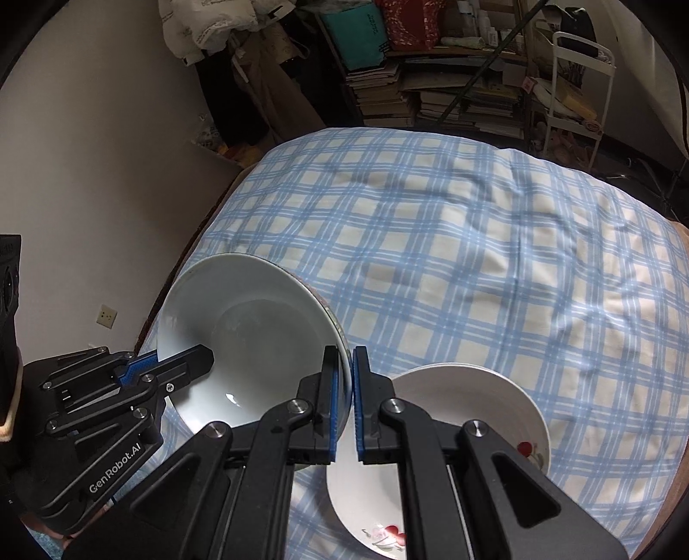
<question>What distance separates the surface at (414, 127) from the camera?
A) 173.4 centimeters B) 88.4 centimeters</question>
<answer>B) 88.4 centimeters</answer>
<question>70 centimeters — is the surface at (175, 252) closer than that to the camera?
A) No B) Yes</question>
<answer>A) No</answer>
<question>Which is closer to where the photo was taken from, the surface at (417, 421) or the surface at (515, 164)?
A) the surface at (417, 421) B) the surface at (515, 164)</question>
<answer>A) the surface at (417, 421)</answer>
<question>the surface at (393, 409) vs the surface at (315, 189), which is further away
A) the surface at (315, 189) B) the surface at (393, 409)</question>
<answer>A) the surface at (315, 189)</answer>
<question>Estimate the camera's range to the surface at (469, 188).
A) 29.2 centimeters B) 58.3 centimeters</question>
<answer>A) 29.2 centimeters</answer>
